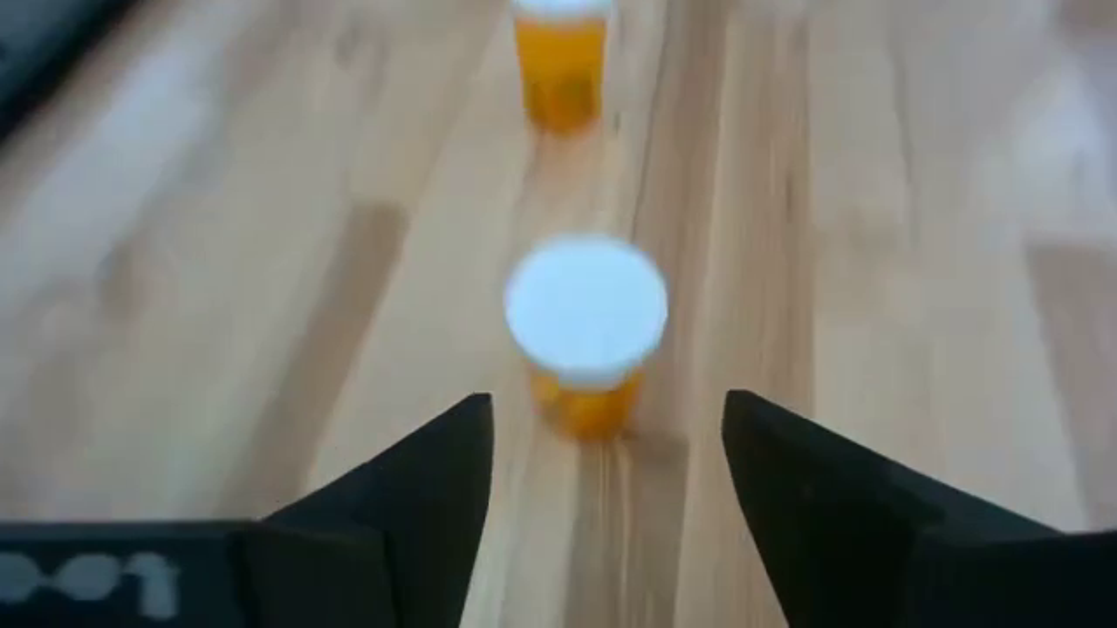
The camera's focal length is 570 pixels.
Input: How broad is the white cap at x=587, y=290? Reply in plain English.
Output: The physical width of the white cap at x=587, y=290 comes out to 4.4 centimetres.
